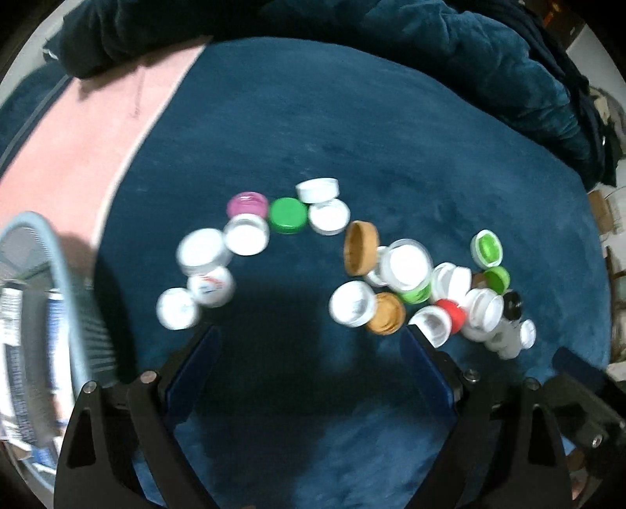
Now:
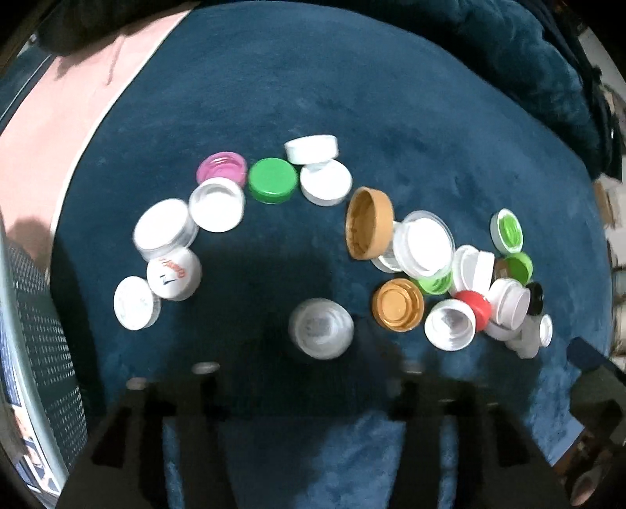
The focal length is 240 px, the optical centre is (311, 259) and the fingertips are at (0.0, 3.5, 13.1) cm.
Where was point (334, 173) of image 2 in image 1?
[336, 210]
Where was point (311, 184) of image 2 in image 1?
[317, 219]
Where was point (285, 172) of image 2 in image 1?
[297, 209]
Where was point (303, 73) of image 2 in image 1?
[310, 119]
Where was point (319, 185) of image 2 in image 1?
[323, 220]
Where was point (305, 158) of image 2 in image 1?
[313, 198]
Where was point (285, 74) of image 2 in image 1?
[295, 120]
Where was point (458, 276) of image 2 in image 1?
[436, 288]
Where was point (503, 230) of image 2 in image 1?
[481, 248]
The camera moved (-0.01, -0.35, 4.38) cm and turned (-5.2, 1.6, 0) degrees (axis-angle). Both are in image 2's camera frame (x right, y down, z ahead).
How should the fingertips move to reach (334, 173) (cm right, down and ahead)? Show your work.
In image 1: (336, 210)
Lens distortion: too large to triangulate
Depth: about 14.1 cm
Right of the camera: about 1.4 cm
Down from the camera: about -5.3 cm
Offset = (right, down, depth) - fingertips = (1.4, -5.3, 14.1) - (0.0, 3.5, 13.1) = (1.4, -8.8, 1.0) cm
Between the fingers? no
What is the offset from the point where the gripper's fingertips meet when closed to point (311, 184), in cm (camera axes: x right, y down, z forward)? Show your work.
In image 1: (317, 219)
Lens distortion: too large to triangulate
Depth: about 13.9 cm
Right of the camera: about 0.0 cm
Down from the camera: about -4.5 cm
Offset = (right, down, depth) - fingertips = (0.0, -4.5, 13.9) - (0.0, 3.5, 13.1) = (0.0, -8.0, 0.8) cm
Between the fingers? no
